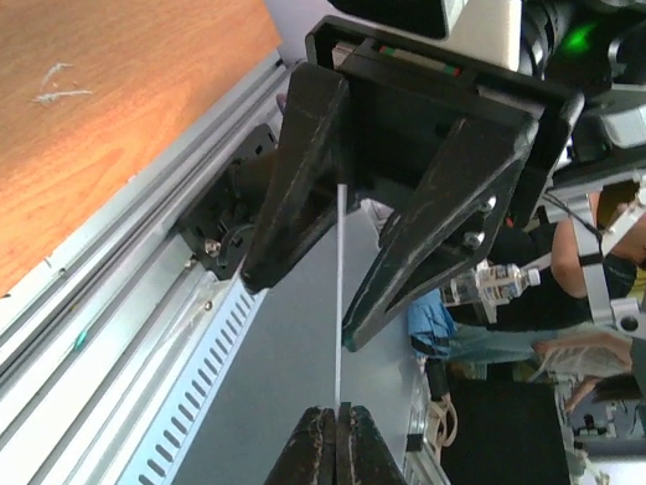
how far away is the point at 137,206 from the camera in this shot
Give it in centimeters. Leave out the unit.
37.1
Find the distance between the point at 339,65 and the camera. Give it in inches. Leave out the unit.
7.4
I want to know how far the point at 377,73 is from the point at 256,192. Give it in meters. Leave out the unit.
0.290
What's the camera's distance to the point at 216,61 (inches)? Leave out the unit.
19.6
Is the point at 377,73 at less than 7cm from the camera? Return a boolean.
false
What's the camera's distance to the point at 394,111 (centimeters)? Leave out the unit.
17.2
